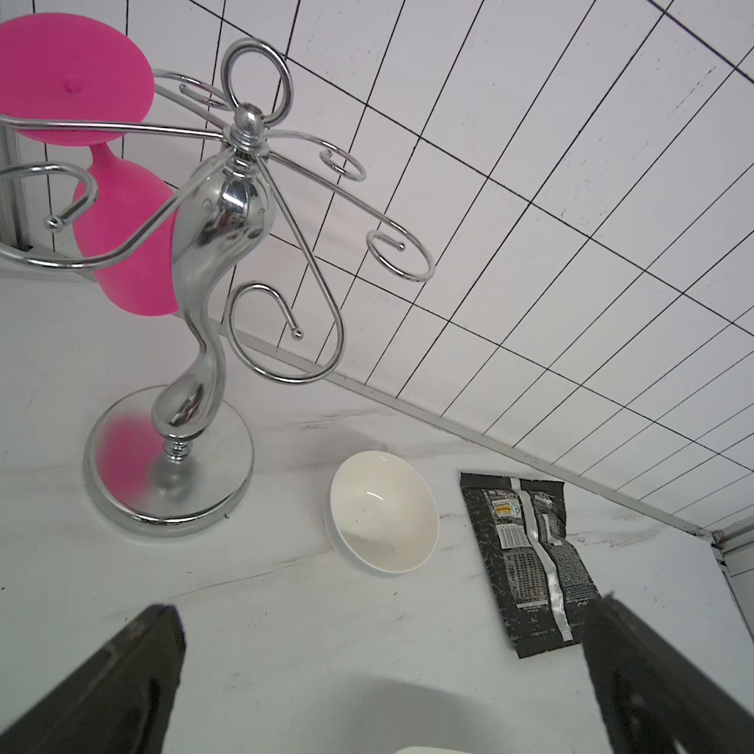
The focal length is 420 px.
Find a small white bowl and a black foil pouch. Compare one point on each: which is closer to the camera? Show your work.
Small white bowl: at (383, 509), depth ~ 46.2 cm
Black foil pouch: at (529, 561), depth ~ 51.3 cm
Depths: 46.2 < 51.3
Answer: small white bowl
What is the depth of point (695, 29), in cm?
34.1
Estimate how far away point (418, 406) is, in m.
0.64
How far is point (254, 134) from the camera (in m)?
0.21
